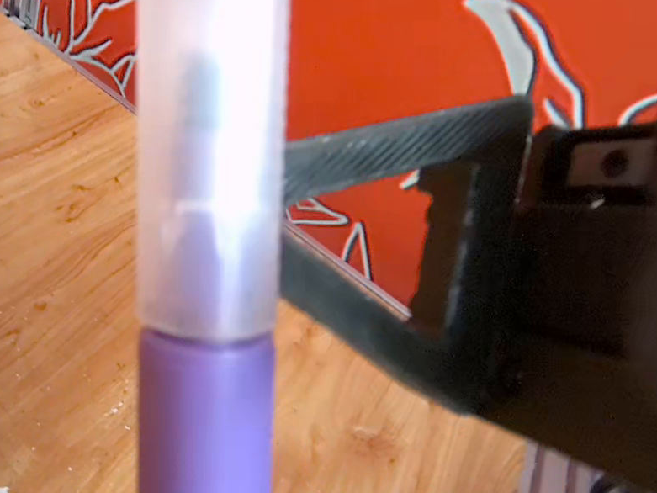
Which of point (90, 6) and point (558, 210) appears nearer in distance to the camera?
point (558, 210)

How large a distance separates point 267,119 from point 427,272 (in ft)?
0.29

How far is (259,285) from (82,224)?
453 millimetres

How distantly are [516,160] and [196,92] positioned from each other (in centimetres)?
10.4

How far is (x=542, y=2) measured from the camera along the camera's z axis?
0.53 m

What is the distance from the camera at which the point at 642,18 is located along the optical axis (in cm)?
51.7

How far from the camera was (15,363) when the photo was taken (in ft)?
1.12

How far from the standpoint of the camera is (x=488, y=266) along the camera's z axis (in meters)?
0.14

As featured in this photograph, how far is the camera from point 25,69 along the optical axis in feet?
1.86

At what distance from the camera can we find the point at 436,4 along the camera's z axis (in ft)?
1.82

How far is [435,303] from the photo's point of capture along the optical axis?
135 mm

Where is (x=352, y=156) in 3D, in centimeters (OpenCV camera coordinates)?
(0.3, -1.5, 11.2)

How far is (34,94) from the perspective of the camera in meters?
0.55

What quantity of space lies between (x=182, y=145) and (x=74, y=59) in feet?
2.50

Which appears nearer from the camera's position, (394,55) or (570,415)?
(570,415)

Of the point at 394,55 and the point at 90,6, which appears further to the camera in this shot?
the point at 90,6

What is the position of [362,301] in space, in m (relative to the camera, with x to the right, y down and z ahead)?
(0.006, 0.010, 0.118)
